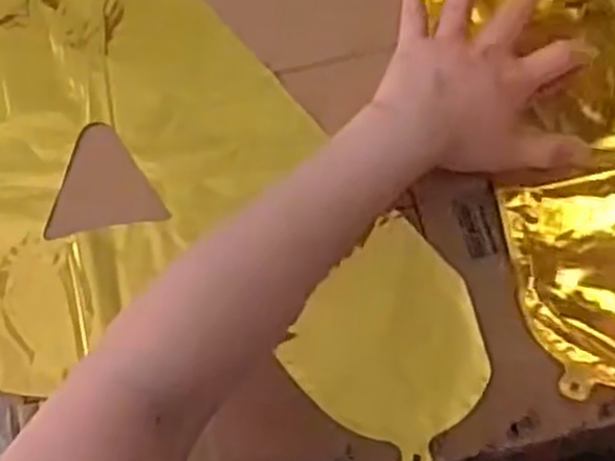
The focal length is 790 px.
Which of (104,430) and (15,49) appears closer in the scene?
(104,430)

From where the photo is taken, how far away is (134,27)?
1.610ft

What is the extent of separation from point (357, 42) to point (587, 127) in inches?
6.61

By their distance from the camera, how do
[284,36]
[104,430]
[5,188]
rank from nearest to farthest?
1. [104,430]
2. [5,188]
3. [284,36]

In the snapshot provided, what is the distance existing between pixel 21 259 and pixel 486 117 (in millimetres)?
277

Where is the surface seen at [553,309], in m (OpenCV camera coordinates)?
(0.136, 0.044, 0.476)

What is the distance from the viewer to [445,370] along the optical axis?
1.509 feet

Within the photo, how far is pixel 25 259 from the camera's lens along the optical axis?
1.470 feet

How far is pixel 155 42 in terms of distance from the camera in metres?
0.488

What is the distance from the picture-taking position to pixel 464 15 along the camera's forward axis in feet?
1.685

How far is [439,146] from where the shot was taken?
44.3 centimetres

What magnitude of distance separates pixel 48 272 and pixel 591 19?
39.7 centimetres

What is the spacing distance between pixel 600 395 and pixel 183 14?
1.082 ft

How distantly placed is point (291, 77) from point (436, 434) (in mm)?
260

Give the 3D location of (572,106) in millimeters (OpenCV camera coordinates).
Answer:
(182, -88, 593)

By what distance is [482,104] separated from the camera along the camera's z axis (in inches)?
18.07

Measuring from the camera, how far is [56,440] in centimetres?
30.7

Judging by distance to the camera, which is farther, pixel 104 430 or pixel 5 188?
pixel 5 188

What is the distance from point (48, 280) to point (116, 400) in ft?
0.507

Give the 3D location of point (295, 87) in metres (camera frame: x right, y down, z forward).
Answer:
(-0.010, -0.100, 0.558)

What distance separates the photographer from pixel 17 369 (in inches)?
17.24

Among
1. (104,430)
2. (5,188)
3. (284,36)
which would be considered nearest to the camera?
(104,430)
